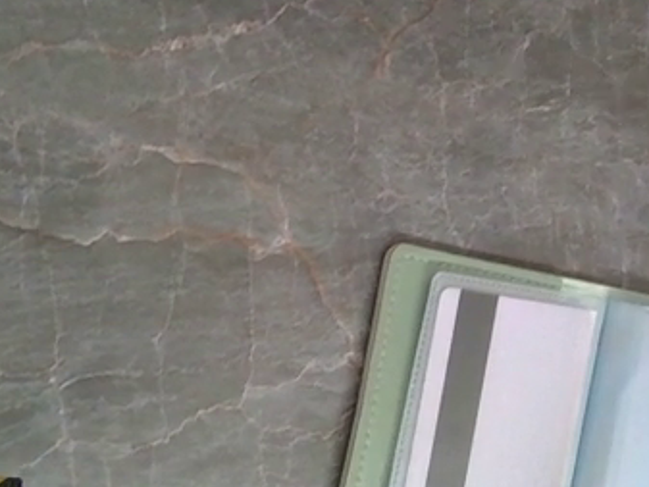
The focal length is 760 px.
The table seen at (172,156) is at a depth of 183 millimeters.
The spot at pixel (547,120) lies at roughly 219 millimeters from the camera.
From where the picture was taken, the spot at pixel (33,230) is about 174 millimeters away.
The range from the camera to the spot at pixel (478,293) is 208 millimeters.
